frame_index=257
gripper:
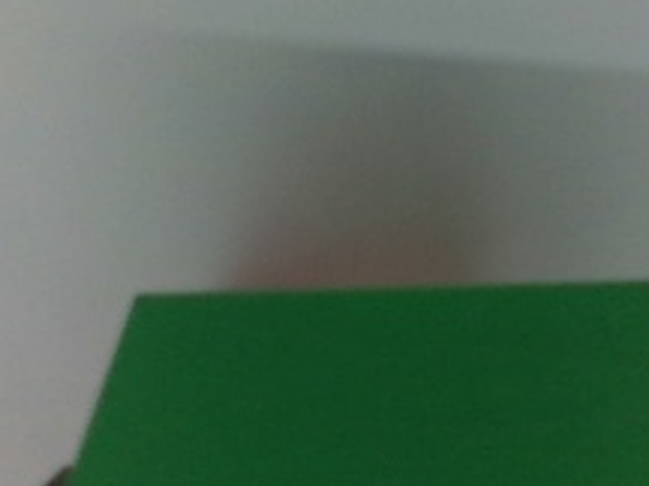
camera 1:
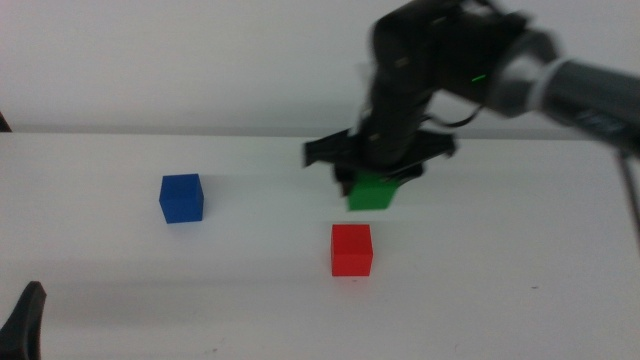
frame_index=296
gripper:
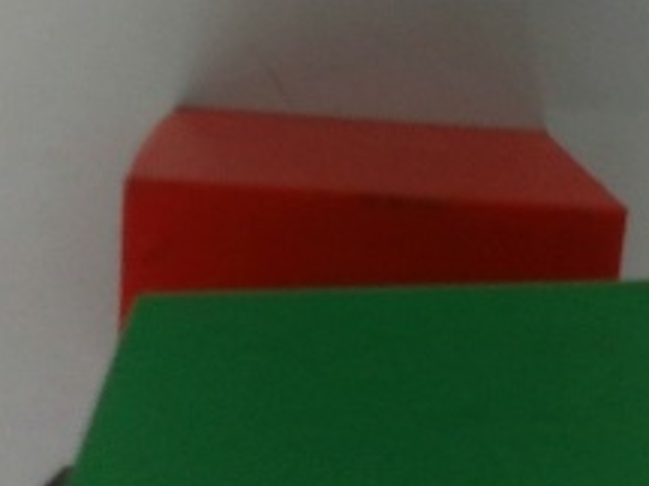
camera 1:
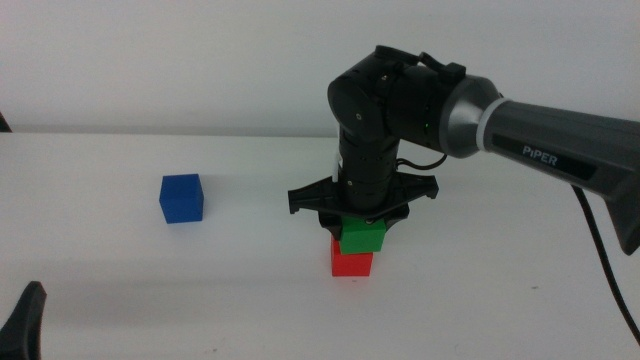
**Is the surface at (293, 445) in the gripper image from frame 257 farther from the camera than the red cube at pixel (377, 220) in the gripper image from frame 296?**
Nope.

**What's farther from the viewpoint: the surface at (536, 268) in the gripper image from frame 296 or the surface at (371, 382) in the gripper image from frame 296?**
surface at (536, 268) in the gripper image from frame 296

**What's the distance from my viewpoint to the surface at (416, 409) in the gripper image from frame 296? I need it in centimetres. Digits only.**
10.4

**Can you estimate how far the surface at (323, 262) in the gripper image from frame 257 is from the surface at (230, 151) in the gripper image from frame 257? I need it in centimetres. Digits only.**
2.4

